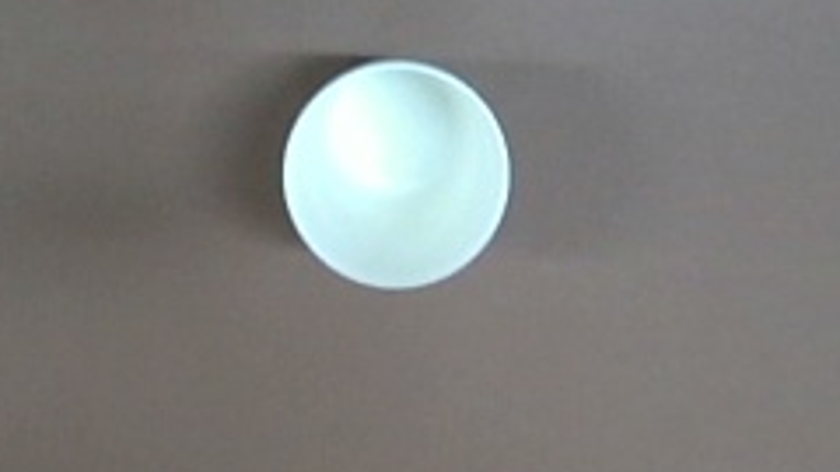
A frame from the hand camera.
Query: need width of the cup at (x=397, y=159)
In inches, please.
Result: Approximately 3.0 inches.
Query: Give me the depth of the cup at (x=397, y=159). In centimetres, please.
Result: Depth: 46.5 centimetres.
